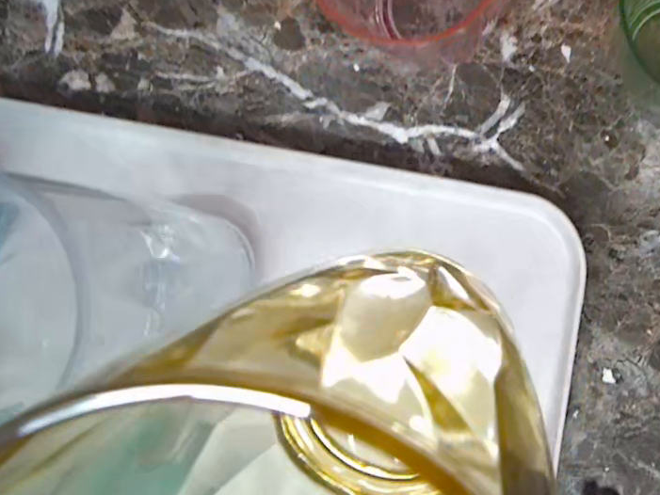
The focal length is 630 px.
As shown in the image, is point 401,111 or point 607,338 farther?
point 401,111

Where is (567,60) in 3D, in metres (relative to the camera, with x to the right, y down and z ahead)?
(0.119, -0.089, 0.304)

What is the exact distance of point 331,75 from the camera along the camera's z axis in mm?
342

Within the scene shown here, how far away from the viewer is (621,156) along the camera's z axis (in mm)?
296

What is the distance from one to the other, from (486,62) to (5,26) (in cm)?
25.0

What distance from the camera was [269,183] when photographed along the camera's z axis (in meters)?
0.349

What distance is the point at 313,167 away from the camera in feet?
1.110

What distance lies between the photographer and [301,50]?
34.6 cm

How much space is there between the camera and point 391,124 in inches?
13.12

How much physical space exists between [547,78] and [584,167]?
0.157 feet

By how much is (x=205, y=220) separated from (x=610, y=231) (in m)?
0.204

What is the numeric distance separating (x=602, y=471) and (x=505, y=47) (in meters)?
0.207

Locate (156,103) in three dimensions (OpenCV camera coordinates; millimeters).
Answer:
(-82, -71, 370)

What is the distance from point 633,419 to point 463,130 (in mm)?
162

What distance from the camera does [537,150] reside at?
0.310 m

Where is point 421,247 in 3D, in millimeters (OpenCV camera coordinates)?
(47, 0, 325)

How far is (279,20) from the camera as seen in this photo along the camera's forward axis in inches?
13.76

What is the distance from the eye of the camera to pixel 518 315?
1.021 ft

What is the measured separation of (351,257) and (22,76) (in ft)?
0.634
